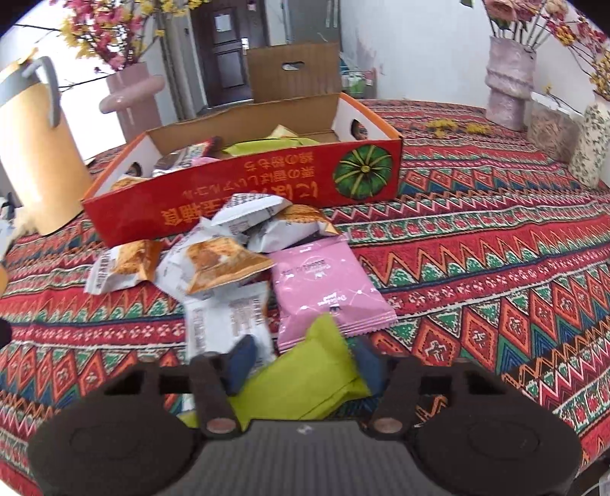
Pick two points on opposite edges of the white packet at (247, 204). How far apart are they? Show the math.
Physical span ≈ 2.7 cm
Endpoints: (241, 193), (257, 224)
Span in pixels = √((257 - 241)² + (224 - 193)²) = 35 px
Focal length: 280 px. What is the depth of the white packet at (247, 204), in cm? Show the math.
Depth = focal length × physical span / span in pixels = 280 × 2.7 / 35 = 21.6 cm
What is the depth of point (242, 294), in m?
0.186
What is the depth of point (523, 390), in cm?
13.3
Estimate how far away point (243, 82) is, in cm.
371.7
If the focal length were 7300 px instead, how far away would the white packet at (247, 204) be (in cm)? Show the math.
Depth = focal length × physical span / span in pixels = 7300 × 2.7 / 35 = 563.1 cm
